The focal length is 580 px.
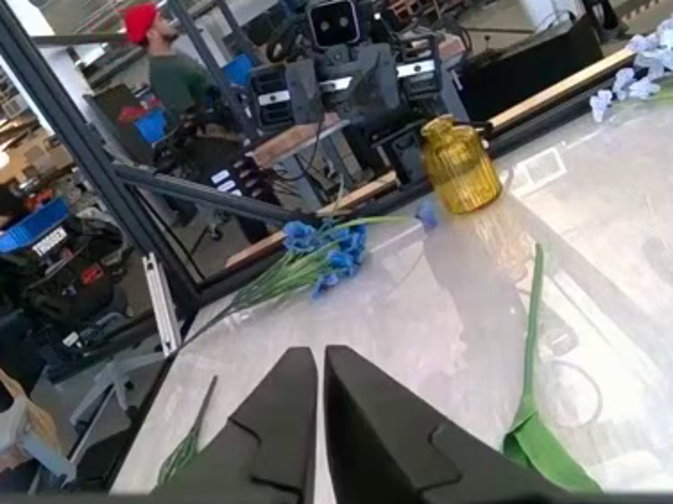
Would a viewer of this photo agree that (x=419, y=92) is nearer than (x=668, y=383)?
No

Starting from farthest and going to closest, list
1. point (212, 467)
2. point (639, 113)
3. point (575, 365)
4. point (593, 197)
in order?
point (639, 113) → point (593, 197) → point (575, 365) → point (212, 467)

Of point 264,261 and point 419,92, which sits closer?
point 419,92

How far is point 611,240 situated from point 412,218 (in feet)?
0.78

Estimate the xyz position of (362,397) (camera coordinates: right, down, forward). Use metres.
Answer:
(0.003, 0.021, 0.083)

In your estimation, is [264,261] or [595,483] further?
[264,261]

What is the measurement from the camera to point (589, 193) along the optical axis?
19.49 inches

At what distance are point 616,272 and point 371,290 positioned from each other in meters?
0.21

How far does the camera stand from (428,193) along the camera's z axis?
2.232ft

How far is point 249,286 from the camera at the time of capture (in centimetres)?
69.3

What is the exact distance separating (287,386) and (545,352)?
0.31 meters

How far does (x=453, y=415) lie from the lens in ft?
1.16

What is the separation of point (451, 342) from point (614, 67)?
1.442 ft

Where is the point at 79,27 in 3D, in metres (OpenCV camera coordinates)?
(-1.736, -1.521, 3.790)

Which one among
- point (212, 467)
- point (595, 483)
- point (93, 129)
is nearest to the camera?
point (212, 467)

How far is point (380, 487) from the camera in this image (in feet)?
0.24

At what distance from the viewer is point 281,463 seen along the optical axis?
0.203 feet

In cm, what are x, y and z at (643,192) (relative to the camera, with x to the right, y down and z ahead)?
(22.4, -4.4, 45.9)

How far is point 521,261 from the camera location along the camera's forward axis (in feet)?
1.51

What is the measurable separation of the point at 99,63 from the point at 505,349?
4121 millimetres

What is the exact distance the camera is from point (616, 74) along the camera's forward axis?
2.231ft

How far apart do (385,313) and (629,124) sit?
0.29m

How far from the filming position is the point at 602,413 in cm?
30.4
